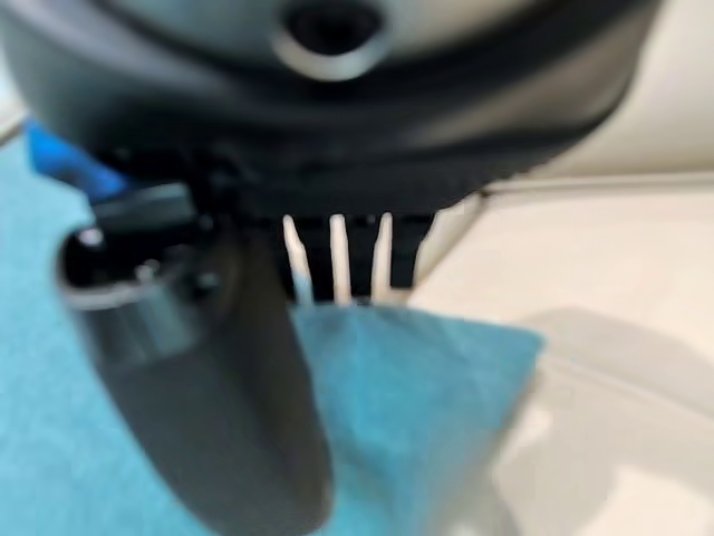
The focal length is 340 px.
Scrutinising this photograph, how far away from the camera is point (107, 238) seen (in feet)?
0.208

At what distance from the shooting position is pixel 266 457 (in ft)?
0.253

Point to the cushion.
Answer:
[412, 402]

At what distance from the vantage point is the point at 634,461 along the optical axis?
0.157 metres

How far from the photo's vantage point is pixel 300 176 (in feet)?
0.192

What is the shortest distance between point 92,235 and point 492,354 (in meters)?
0.200

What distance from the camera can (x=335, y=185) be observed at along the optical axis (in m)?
0.061

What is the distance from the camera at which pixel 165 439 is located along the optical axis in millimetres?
71

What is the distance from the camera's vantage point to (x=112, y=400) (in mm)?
67

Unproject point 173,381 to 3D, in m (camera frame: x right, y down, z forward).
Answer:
(-0.034, 0.019, 0.063)

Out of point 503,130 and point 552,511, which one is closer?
point 503,130

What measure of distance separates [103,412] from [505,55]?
0.618ft

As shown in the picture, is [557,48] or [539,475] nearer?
[557,48]

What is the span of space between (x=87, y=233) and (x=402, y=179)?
0.060 m

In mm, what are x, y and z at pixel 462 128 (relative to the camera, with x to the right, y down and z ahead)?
(16, -23, 50)

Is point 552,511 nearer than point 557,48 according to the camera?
No

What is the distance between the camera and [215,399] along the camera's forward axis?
0.067m
